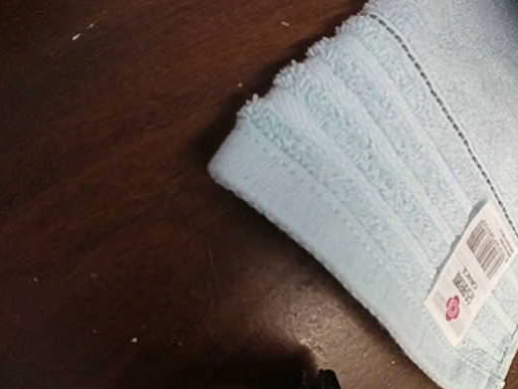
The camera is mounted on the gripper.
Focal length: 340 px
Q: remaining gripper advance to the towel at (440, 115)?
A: around 5 centimetres
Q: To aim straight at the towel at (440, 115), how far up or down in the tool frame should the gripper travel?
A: 7 centimetres up
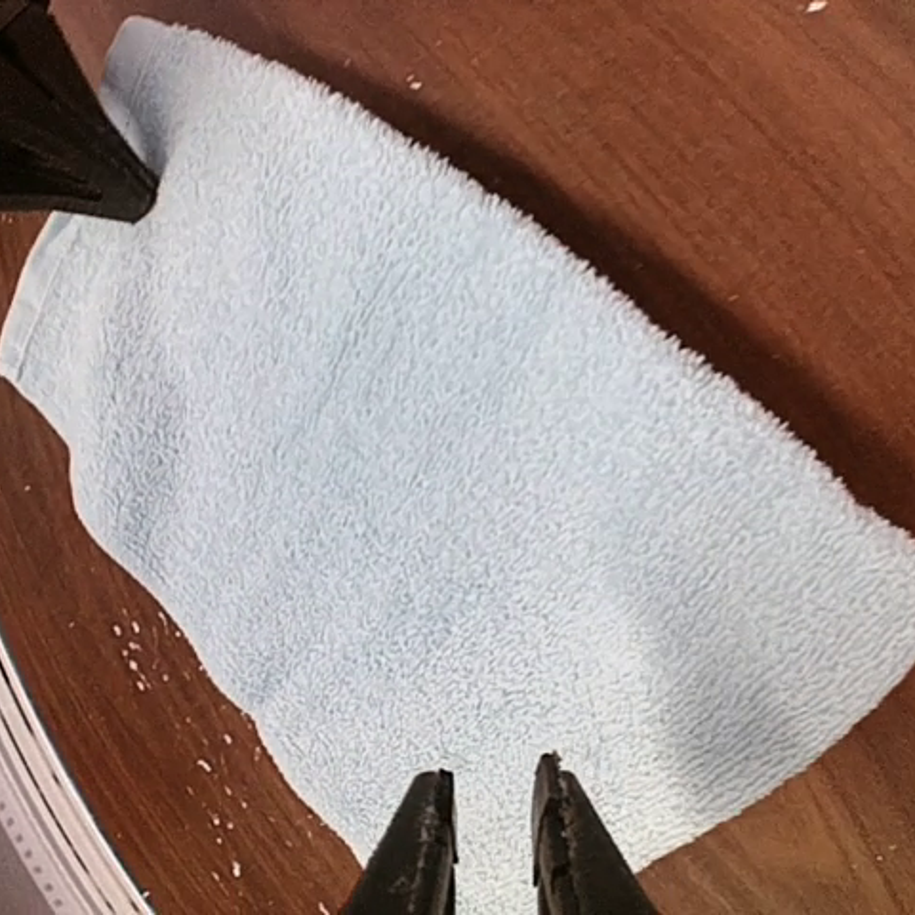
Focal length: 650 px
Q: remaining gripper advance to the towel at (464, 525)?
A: around 7 centimetres
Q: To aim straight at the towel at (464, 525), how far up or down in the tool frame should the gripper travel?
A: 1 centimetre up
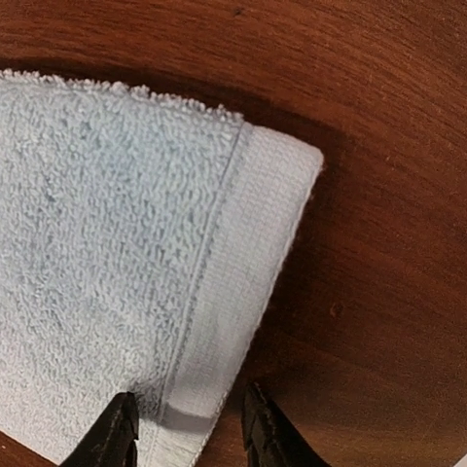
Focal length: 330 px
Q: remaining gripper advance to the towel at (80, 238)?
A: around 1 centimetre
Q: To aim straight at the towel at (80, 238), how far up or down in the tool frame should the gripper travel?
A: 5 centimetres up
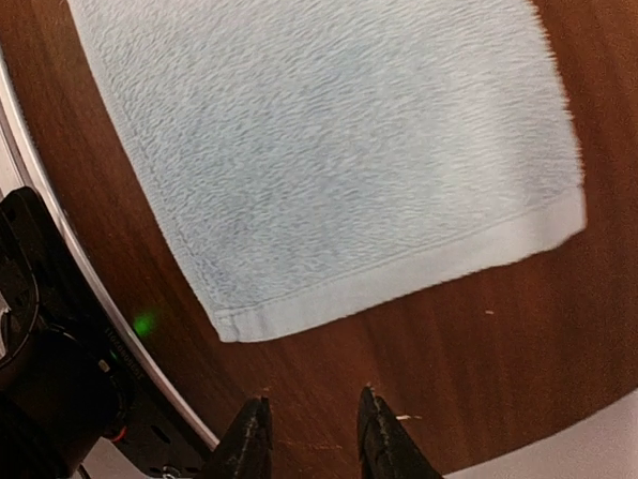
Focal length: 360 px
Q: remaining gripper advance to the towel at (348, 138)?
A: around 6 centimetres
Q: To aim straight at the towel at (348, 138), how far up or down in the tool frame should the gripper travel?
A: 6 centimetres up
